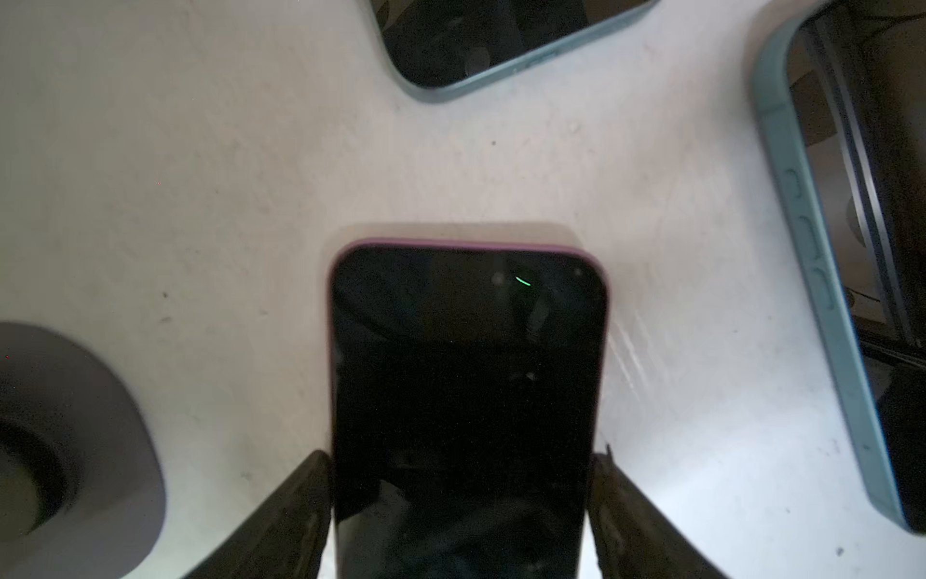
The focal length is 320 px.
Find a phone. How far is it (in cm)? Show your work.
Pixel: (468, 332)
Edges: (333, 409), (595, 409)
Size in pixels = 595 - 333 = 262 px
Actual size ≈ 7.1 cm
Distance from the camera = focal length * actual size / size in pixels = 320 * 7.1 / 262 = 8.7 cm
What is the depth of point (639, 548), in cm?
6.7
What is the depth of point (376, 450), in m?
0.088
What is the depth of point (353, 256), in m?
0.081
